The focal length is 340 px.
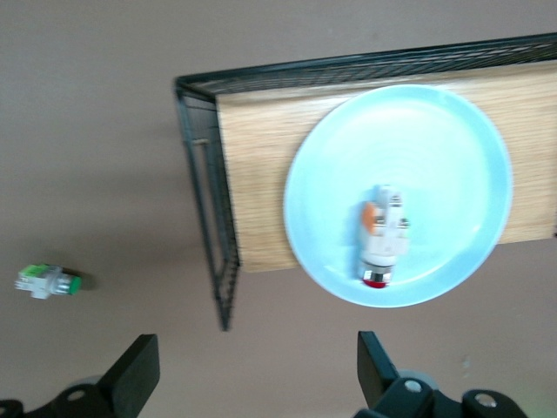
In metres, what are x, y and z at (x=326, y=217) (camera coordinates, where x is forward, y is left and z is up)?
(0.288, -0.039, -0.004)

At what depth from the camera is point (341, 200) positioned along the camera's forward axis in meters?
0.285

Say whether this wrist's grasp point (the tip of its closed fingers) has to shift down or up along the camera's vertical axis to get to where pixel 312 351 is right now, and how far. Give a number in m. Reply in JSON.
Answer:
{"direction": "down", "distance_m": 0.152}

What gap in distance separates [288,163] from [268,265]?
9.2 centimetres

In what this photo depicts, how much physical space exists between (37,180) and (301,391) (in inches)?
19.29

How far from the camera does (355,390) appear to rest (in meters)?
0.545

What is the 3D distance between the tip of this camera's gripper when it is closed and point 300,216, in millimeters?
134

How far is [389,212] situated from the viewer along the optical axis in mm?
252

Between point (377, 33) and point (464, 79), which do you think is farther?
point (377, 33)

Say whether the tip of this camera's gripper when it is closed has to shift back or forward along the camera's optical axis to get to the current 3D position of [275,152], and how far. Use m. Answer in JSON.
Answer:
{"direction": "forward", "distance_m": 0.109}

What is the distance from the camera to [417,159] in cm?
27.8

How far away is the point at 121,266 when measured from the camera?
467mm

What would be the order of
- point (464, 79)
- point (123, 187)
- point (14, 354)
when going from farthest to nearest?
1. point (14, 354)
2. point (123, 187)
3. point (464, 79)

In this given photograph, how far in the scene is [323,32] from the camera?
39.6 cm

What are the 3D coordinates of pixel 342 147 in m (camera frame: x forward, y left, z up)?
(0.272, -0.049, 0.053)

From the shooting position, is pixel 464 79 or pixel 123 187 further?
pixel 123 187

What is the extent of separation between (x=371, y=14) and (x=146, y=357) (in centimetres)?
42.1

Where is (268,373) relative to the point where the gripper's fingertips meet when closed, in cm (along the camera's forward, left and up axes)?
(36.4, 1.0, -19.0)

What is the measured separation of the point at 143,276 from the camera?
47.3 cm

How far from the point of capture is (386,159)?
10.92 inches

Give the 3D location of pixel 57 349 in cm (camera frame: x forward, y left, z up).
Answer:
(50.0, 33.5, -20.5)

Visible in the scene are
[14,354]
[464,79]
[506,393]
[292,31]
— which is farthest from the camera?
[506,393]

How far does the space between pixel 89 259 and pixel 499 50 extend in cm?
50.2

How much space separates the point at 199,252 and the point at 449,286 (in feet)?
1.024

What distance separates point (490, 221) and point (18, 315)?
0.608 metres

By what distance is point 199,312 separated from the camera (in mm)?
492

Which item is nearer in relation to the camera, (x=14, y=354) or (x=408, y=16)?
(x=408, y=16)
